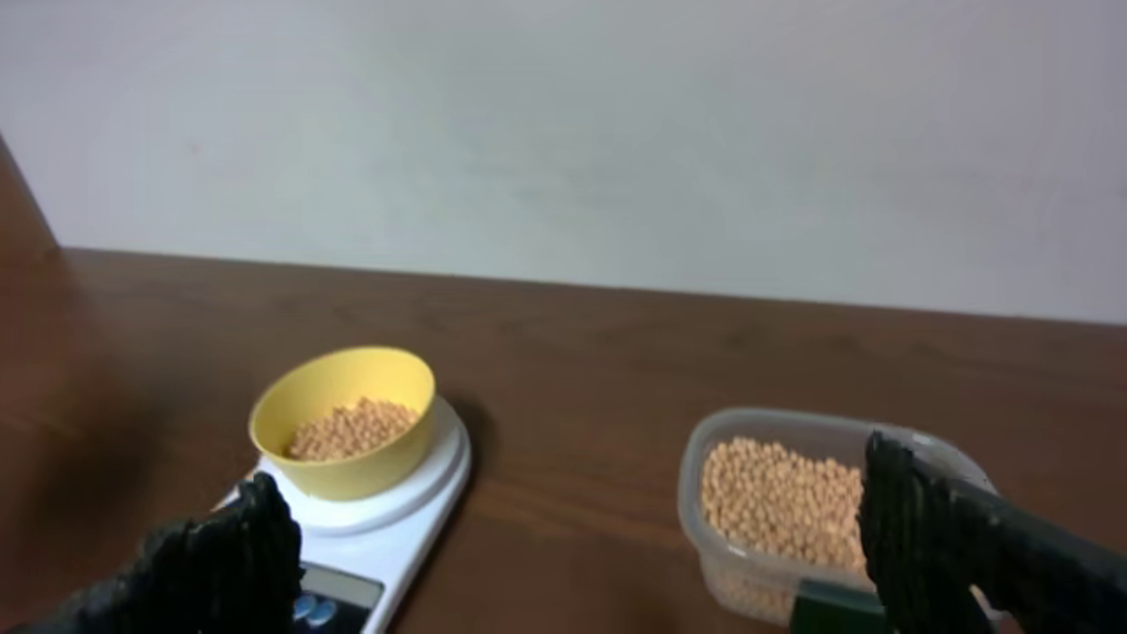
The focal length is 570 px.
The depth of the small pale yellow round bowl near 377,372 is 0.422 m.
A grasp on the small pale yellow round bowl near 377,372 requires a jaw opening of about 0.117 m.
The scale near 370,536 is at a depth of 0.351 m.
